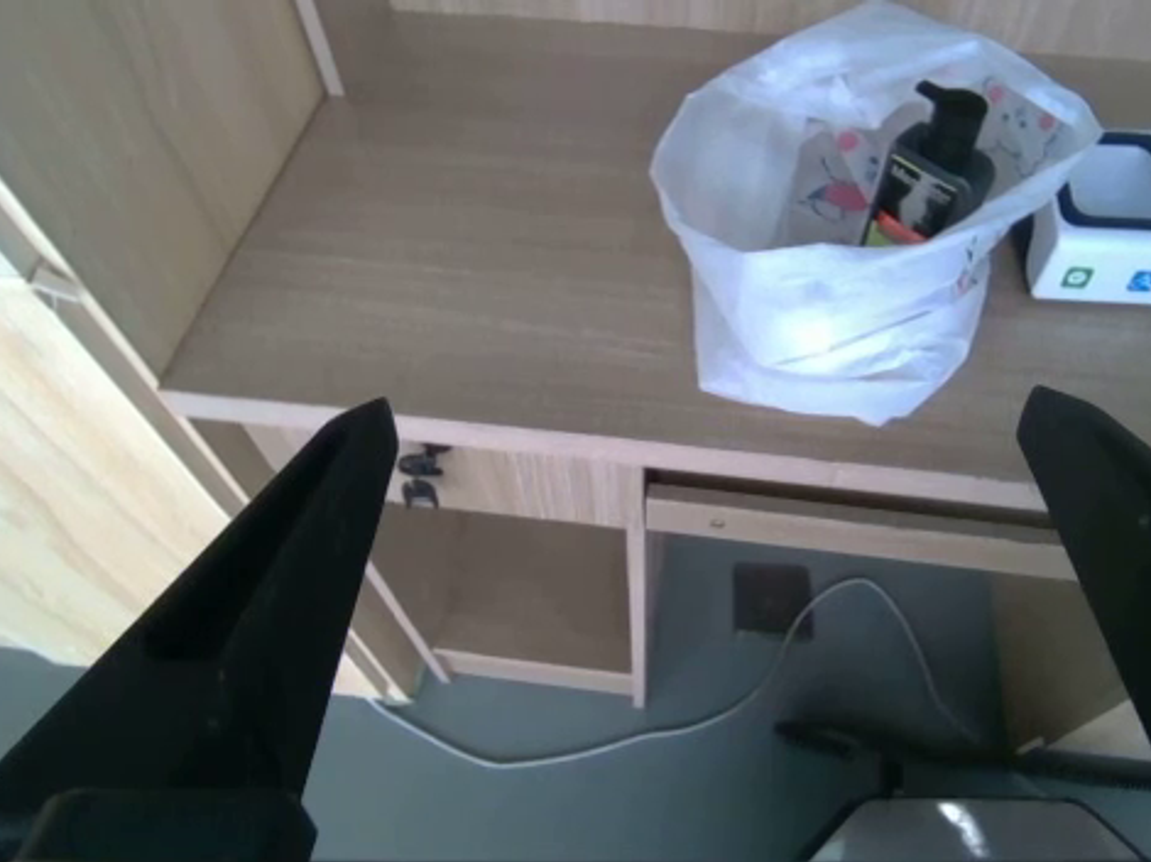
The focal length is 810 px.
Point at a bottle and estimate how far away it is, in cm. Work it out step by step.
Pixel: (936, 179)
Edge pixels: (888, 159), (987, 186)
Span in the image = √((987 − 888)² + (186 − 159)²) = 103 px
Actual span ≈ 6.1 cm
Depth = focal length × actual span ÷ span in the image = 810 × 6.1 ÷ 103 = 48.0 cm
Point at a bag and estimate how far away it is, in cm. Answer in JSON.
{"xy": [833, 319], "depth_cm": 43.3}
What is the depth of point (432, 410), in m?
0.49
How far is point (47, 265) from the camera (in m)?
0.42
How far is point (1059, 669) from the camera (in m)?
0.92
